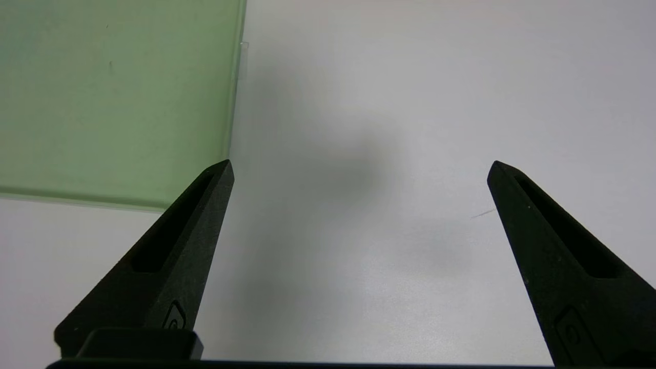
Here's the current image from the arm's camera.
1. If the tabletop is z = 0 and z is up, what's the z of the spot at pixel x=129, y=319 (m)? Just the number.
0.195
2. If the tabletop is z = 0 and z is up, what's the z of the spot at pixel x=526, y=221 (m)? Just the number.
0.161
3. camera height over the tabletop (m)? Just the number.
0.256
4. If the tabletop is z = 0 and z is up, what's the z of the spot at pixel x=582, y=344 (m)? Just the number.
0.183
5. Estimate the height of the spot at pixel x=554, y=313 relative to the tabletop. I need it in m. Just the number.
0.173
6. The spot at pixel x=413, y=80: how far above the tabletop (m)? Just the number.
0.000
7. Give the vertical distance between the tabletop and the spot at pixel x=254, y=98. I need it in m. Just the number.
0.000
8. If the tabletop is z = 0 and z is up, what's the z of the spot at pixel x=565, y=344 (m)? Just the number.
0.176
